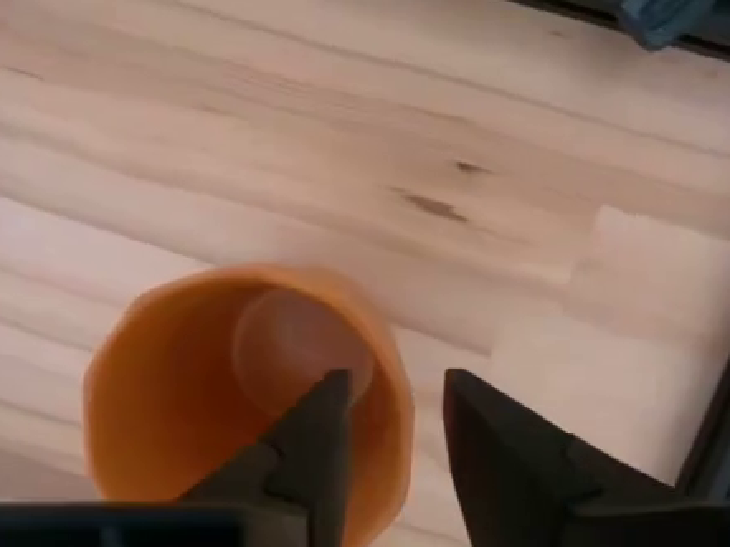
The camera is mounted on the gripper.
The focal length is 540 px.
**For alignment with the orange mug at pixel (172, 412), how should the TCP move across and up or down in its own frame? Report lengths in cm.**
left: 7, then down: 4

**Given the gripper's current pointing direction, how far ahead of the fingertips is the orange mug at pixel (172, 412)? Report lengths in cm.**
6

